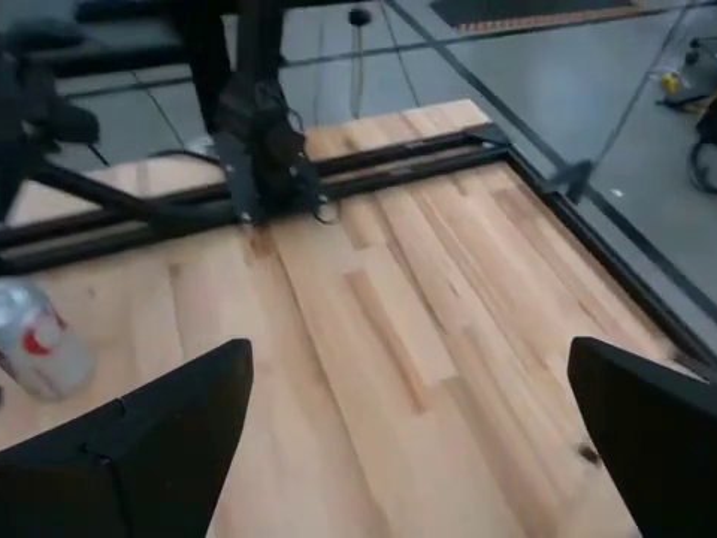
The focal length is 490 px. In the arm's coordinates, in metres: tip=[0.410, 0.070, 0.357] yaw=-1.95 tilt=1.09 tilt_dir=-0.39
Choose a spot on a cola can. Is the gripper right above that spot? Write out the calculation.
Cola can: at (21, 335)
Spot straight below the gripper: below the picture
Error right in the picture ≈ -0.303 m
Error up in the picture ≈ 0.174 m
Picture right, in the arm's axes = (cos(yaw), sin(yaw)) = (cos(-1.95), sin(-1.95)) = (-0.370, -0.929)
Picture up, in the arm's axes = (-sin(yaw), cos(yaw)) = (0.929, -0.370)
Move = error right × picture right + error up × picture up = -0.303 × (-0.370, -0.929) + 0.174 × (0.929, -0.370) = (0.274, 0.217) m
Target = tip + move = (0.410, 0.070) + (0.274, 0.217) = (0.684, 0.287) m
Length of the move = √(0.274² + 0.217²) = 0.350 m
Lined up (within 0.02 m)? 0.350 ≥ 0.02, so no
